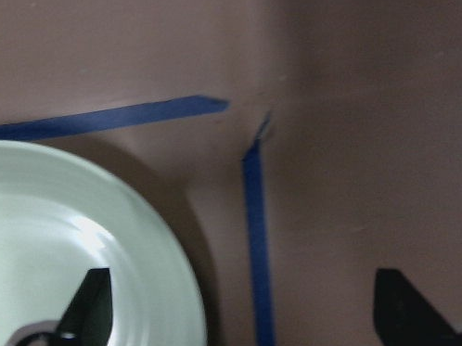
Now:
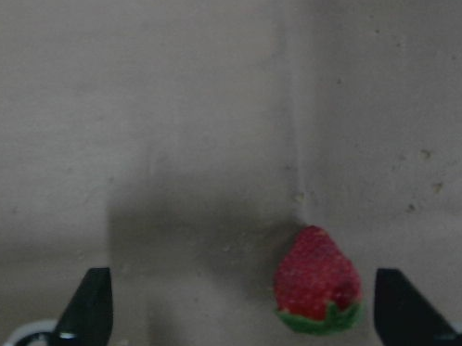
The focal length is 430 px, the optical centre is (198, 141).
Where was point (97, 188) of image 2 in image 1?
out of view
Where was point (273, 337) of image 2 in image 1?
out of view
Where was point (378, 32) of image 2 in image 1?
out of view
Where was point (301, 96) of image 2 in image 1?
out of view
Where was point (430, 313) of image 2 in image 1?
on the gripper
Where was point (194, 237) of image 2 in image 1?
out of view
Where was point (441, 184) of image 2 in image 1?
out of view
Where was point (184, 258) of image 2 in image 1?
out of view
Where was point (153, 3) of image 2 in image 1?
out of view
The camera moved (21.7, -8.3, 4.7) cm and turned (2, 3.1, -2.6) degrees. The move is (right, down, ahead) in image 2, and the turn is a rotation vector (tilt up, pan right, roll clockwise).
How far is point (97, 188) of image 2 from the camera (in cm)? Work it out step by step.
In image 1: out of view, so can't triangulate
Depth: about 16.7 cm
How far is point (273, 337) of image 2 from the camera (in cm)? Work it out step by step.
In image 1: out of view, so can't triangulate
Depth: about 17.1 cm
